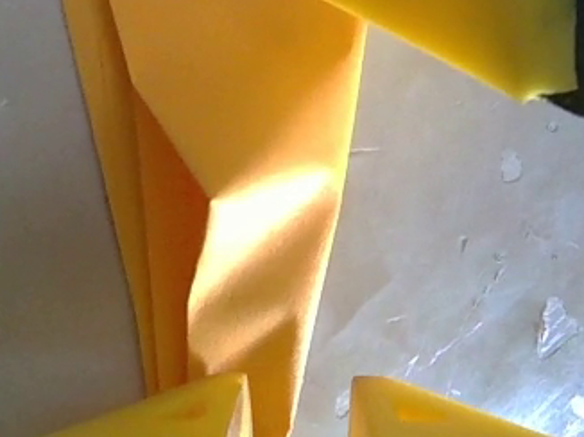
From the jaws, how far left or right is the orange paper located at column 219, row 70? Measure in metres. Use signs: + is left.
0.010
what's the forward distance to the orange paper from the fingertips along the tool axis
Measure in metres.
0.014
